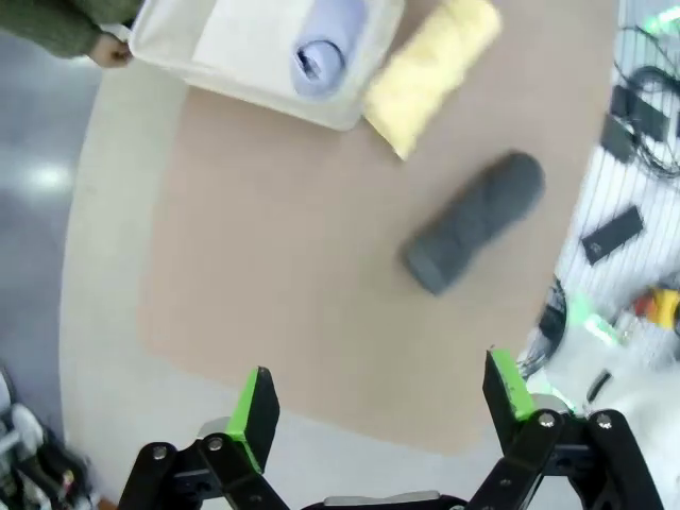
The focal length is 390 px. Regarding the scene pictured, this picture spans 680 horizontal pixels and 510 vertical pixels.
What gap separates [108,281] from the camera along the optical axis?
1.542 metres

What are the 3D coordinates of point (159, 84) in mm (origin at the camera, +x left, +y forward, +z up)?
(737, 1363, 720)

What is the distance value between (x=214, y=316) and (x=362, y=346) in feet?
0.752

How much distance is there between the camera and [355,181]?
0.504m

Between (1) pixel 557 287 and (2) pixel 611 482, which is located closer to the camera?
(2) pixel 611 482

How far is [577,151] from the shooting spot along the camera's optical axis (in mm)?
457

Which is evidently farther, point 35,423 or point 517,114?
point 35,423

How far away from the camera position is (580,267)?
2.032 feet

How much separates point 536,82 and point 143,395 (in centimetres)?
191.3

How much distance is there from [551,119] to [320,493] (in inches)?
67.75

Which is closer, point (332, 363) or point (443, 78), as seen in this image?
point (443, 78)

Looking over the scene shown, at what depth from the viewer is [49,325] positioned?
1.677 meters

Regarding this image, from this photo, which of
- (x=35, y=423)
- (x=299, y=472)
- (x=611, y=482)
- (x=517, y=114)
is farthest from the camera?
(x=35, y=423)

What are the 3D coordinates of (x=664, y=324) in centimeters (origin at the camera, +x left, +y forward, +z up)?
(-62.4, 53.5, -12.6)

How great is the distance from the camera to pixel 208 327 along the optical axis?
56.8cm

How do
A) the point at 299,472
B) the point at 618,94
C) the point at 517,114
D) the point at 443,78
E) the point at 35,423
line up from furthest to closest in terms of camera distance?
1. the point at 35,423
2. the point at 299,472
3. the point at 618,94
4. the point at 517,114
5. the point at 443,78

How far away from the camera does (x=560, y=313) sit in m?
0.615

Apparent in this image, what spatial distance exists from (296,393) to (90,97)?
169.2 centimetres

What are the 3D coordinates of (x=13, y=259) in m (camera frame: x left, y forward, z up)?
(1.877, 1.654, -0.007)

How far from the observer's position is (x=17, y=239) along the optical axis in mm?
1627

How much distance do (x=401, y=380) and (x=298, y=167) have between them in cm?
34.0

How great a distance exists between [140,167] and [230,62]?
3.806 ft

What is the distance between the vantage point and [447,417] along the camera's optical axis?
0.547 meters
